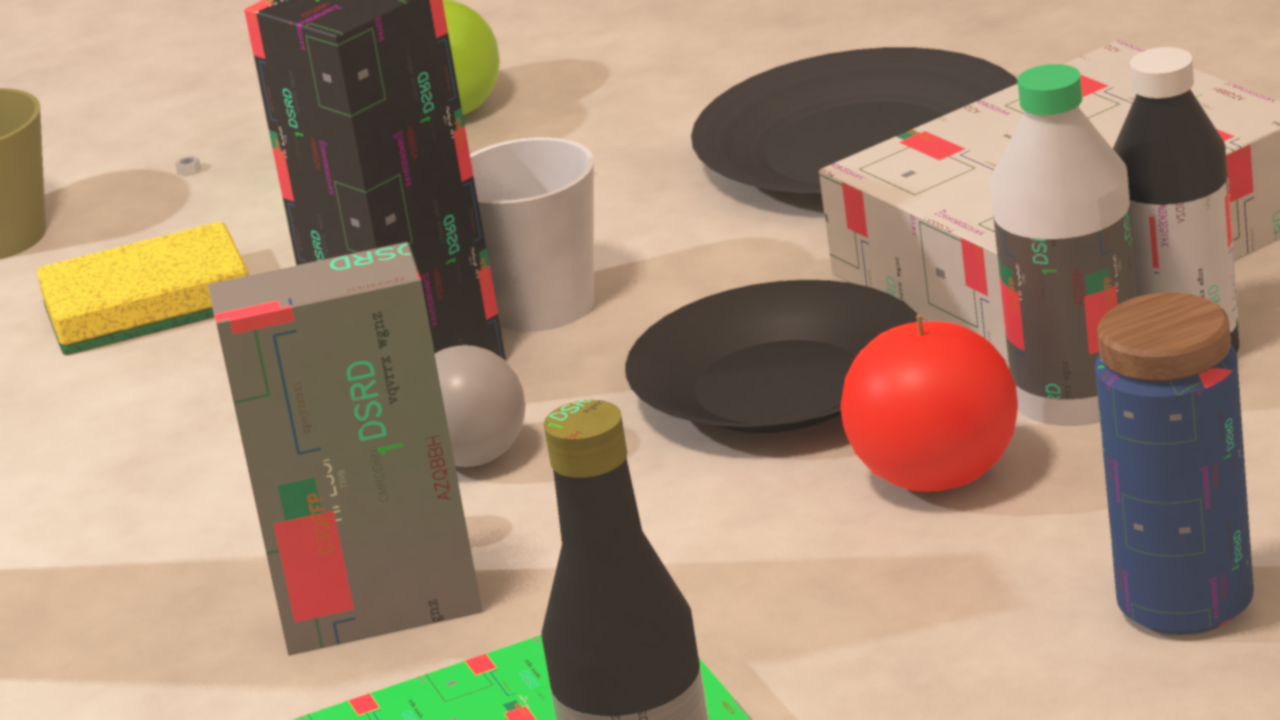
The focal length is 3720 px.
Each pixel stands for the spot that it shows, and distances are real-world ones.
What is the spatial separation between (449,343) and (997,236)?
1.003 feet

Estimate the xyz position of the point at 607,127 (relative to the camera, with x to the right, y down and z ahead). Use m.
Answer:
(-0.019, -0.138, 2.210)

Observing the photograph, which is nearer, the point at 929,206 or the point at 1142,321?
the point at 1142,321

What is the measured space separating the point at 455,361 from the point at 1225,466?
420 millimetres

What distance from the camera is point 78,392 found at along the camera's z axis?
6.569 ft

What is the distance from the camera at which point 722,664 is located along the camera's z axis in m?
1.678

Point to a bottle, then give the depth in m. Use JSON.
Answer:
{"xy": [1059, 246], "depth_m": 1.777}

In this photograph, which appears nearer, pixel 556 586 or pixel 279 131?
pixel 556 586

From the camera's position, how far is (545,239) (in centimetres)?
195.8

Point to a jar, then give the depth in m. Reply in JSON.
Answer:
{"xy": [1174, 463], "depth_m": 1.599}

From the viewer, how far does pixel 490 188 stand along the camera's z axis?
201.1 cm

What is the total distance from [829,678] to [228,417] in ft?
1.434

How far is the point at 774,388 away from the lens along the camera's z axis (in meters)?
1.890

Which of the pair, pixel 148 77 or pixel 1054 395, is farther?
pixel 148 77

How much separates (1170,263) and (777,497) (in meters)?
0.226

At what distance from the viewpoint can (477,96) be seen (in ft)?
7.311

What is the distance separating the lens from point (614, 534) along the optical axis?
1.424 meters

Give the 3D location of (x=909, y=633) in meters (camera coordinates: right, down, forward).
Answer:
(0.122, 0.124, 1.679)

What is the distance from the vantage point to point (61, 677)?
5.732ft
